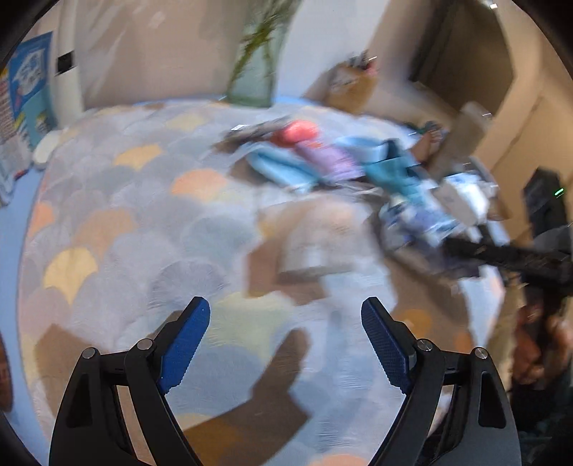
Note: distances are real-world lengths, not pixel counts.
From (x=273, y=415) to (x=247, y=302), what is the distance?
8.0 centimetres

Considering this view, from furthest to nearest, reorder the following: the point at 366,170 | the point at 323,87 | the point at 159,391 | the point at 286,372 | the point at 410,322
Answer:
the point at 323,87 > the point at 366,170 > the point at 410,322 > the point at 286,372 > the point at 159,391

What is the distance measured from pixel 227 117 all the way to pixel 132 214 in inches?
8.42

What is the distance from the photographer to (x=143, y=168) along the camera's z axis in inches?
7.45

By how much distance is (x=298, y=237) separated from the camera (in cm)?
19.2

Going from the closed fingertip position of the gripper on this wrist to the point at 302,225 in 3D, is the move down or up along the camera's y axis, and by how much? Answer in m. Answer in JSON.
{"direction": "up", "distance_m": 0.047}

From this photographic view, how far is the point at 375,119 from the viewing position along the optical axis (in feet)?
1.635

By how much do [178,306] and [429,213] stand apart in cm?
22.8

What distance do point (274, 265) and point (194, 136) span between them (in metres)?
0.197

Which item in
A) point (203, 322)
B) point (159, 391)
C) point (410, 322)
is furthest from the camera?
point (410, 322)

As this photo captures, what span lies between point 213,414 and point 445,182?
432 mm

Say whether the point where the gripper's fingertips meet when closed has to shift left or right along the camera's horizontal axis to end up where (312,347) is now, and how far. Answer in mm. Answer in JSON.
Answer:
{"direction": "right", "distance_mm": 20}

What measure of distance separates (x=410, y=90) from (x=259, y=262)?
0.772 m

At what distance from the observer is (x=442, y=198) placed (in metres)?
0.313

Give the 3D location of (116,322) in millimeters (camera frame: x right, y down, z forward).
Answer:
(-112, 56, 108)

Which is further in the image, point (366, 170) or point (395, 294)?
point (366, 170)

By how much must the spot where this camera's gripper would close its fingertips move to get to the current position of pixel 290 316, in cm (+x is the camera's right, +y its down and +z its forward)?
(0.5, 2.0, 1.9)

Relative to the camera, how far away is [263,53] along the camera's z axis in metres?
0.278

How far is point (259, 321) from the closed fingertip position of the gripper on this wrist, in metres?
0.028

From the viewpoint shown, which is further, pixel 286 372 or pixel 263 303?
pixel 263 303

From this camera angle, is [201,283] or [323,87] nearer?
[201,283]

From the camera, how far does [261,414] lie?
104mm

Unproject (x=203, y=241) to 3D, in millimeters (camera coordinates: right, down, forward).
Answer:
(-63, 2, 164)

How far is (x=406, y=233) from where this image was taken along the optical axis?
184mm

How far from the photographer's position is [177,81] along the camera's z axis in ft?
0.982

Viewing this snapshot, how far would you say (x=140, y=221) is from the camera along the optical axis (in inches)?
6.16

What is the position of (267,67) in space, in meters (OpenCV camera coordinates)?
(-0.029, -0.305, 0.306)
